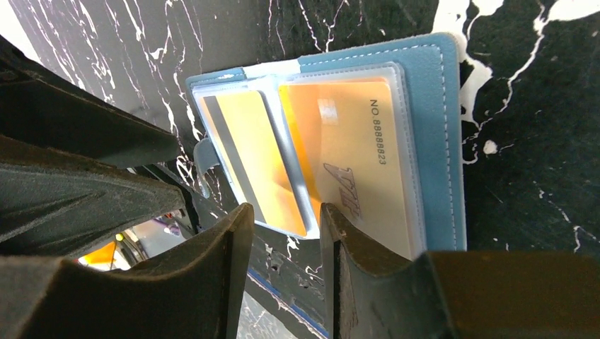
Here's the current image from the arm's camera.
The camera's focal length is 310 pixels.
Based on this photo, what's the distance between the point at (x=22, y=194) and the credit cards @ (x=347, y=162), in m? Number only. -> 0.126
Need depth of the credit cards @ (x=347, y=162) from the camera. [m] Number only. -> 0.127
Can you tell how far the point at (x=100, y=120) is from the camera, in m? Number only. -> 0.156
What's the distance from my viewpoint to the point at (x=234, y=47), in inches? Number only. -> 6.1
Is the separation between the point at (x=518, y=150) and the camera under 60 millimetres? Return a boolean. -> False
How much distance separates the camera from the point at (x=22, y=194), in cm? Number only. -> 11.6
